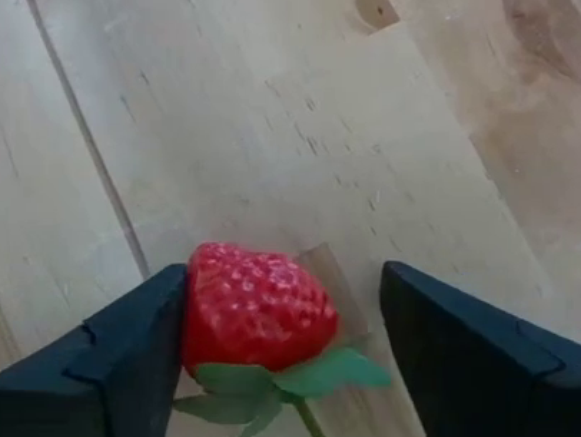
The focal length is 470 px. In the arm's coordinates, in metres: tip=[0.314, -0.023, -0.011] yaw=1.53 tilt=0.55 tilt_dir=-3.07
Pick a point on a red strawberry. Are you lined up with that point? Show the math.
Red strawberry: at (254, 305)
Where the gripper would land: (295, 289)
Gap right in the image ≈ -0.009 m
Gap up in the image ≈ -0.003 m
Image right, in the arm's axes = (cos(yaw), sin(yaw)) = (cos(1.53), sin(1.53)) = (0.041, 0.999)
Image up, in the arm's axes = (-sin(yaw), cos(yaw)) = (-0.999, 0.041)
Move = gap right × image right + gap up × image up = -0.009 × (0.041, 0.999) + (-0.003) × (-0.999, 0.041) = (0.003, -0.009) m
Goal = tip + move = (0.314, -0.023) + (0.003, -0.009) = (0.317, -0.032) m
Distance to move = √(0.003² + (-0.009)²) = 0.009 m
Lined up (within 0.02 m)? 0.009 < 0.02, so yes
